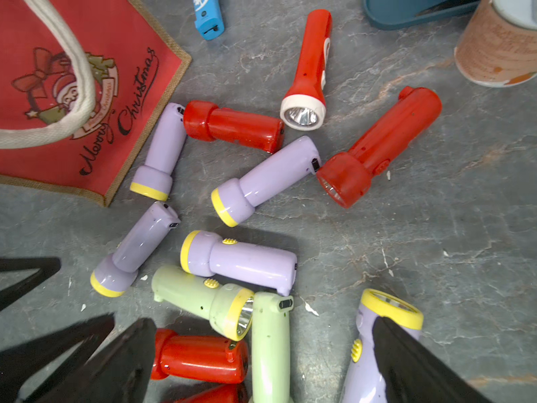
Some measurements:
Horizontally in the photo, is the path from the can at pixel column 517, row 35 to the green flashlight at pixel column 221, row 304 to the right or to the left?
a. right
b. left
Answer: b.
Which side should the white lid at pixel column 523, row 13 be moved toward, right or left in this photo, to come in line with the gripper?
a. left
b. right
Answer: a.
Which 3D move takes the red flashlight at pixel column 210, row 358 to the can at pixel column 517, row 35, stated as camera left/right, up/down and forward/back distances?
a. right 24 cm, down 26 cm and back 5 cm
b. left 24 cm, down 26 cm and back 5 cm
c. right 24 cm, up 26 cm and back 5 cm
d. left 24 cm, up 26 cm and back 5 cm
Answer: c.
Down or up: in the picture, where is the green flashlight at pixel column 221, row 304 compared with the can at pixel column 517, row 35?
a. down
b. up
Answer: a.
